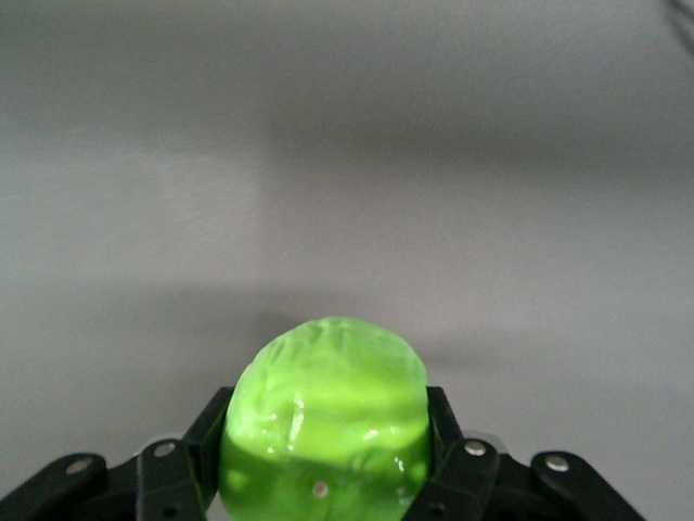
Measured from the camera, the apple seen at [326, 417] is 114 mm away.
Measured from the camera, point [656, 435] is 273 mm away.
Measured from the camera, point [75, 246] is 283 mm away.
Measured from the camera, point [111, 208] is 280 mm away.
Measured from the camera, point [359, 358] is 127 mm away.
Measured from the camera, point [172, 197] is 278 mm away.
